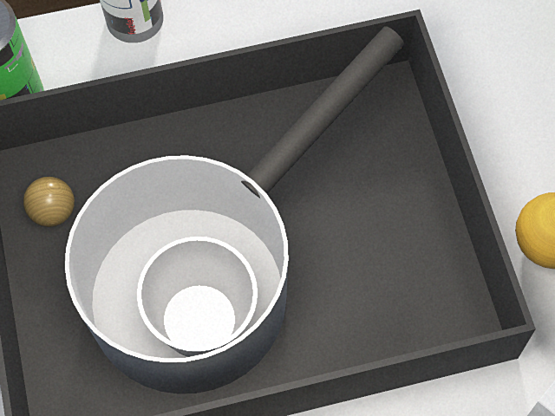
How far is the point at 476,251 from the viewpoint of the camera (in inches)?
37.15

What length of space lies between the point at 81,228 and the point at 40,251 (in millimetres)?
98

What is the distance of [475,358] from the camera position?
0.88 meters

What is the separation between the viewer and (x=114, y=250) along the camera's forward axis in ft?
3.12

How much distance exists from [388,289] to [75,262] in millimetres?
259

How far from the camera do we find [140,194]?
91.9cm

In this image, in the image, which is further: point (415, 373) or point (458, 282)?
point (458, 282)

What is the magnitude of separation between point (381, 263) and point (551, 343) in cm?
15.4

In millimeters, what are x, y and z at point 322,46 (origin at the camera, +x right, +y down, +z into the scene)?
(39, -141, 972)

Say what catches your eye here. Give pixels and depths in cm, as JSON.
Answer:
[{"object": "pot", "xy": [191, 209], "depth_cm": 96.4}, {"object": "ball", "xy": [48, 201], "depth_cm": 93.0}]

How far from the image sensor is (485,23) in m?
1.05

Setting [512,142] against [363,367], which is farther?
[512,142]

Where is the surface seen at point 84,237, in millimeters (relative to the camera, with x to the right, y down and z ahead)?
(-153, 24, 885)

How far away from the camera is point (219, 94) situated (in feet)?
3.29

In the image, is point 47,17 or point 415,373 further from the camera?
point 47,17

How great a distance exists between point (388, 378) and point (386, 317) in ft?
0.23

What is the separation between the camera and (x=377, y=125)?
1001 millimetres

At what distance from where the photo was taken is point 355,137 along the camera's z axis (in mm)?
997
